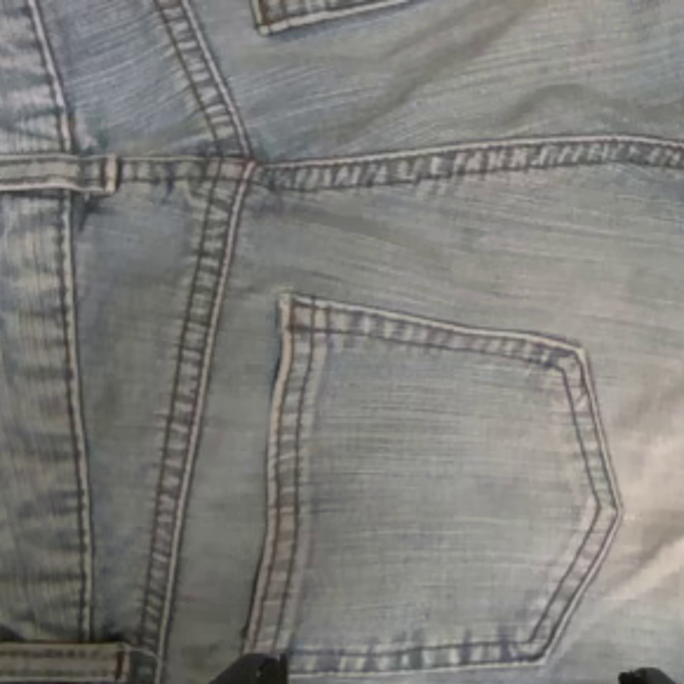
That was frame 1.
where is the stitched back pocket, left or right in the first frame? right
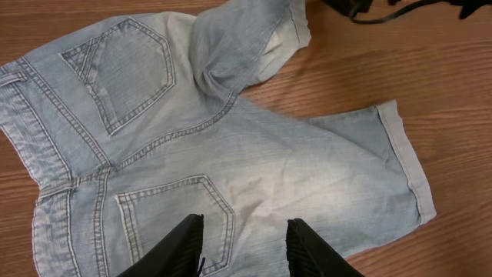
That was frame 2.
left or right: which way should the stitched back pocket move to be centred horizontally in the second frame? right
